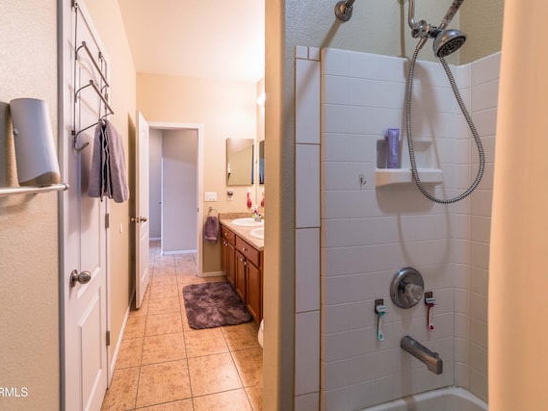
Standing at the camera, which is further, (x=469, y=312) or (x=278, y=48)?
(x=469, y=312)

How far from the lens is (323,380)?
3.75 feet

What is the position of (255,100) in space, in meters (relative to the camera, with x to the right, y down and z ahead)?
(-0.27, -1.54, 4.07)

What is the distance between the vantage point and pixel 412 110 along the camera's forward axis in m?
1.24

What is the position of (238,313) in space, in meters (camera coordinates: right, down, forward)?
(-0.38, 1.13, 2.89)

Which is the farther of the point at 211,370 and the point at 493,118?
the point at 211,370

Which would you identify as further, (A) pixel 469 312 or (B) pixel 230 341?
(B) pixel 230 341

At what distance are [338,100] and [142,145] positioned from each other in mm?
2602

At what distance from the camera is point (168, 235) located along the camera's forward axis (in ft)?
17.6

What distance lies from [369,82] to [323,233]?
2.15 ft

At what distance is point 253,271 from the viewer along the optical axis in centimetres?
251

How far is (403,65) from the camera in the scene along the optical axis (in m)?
1.22

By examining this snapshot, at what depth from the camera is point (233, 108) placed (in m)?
3.98

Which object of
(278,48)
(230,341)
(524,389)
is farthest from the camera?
(230,341)

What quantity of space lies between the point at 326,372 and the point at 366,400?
0.80 feet

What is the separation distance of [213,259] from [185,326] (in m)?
1.40

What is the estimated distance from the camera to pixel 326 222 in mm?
1126

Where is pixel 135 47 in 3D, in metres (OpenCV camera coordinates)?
(-1.49, -1.70, 2.94)

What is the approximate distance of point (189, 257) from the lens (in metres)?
5.13

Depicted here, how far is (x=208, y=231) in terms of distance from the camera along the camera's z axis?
3.84 meters

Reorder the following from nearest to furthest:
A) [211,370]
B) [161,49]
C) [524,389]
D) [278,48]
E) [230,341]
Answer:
[524,389] → [278,48] → [211,370] → [230,341] → [161,49]

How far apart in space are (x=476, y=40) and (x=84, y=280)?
2.05 metres

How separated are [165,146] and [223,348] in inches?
169
